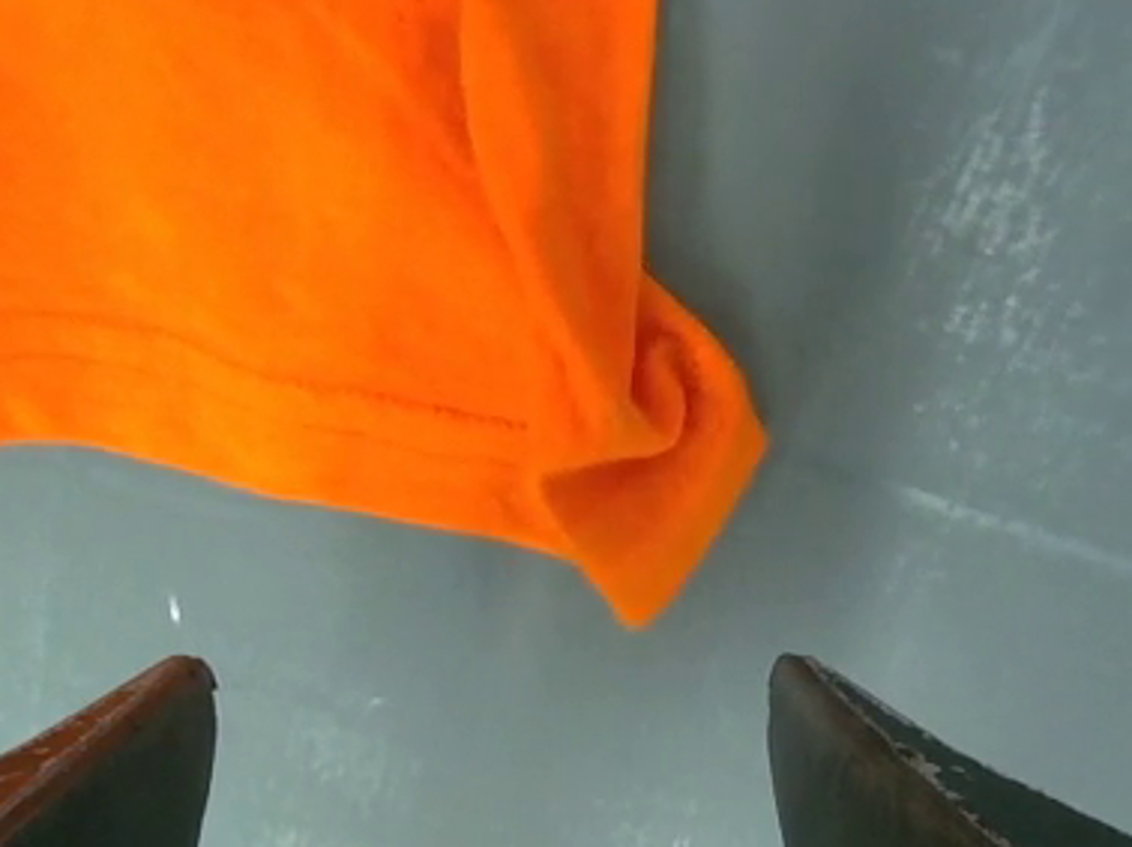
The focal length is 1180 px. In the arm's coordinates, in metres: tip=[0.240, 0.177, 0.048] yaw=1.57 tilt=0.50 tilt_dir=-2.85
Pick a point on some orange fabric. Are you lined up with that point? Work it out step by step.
Orange fabric: at (190, 130)
Where the gripper would land: (530, 558)
Offset right in the picture ≈ -0.045 m
Offset up in the picture ≈ 0.063 m
Picture right, in the arm's axes = (cos(yaw), sin(yaw)) = (cos(1.57), sin(1.57)) = (0.001, 1.000)
Picture up, in the arm's axes = (-sin(yaw), cos(yaw)) = (-1.000, 0.001)
Move = offset right · picture right + offset up · picture up = -0.045 · (0.001, 1.000) + 0.063 · (-1.000, 0.001) = (-0.063, -0.045) m
New position = tip + move = (0.240, 0.177) + (-0.063, -0.045) = (0.177, 0.132) m
Length of the move = √((-0.063)² + (-0.045)²) = 0.077 m
Lined up (within 0.02 m)? 0.077 ≥ 0.02, so no
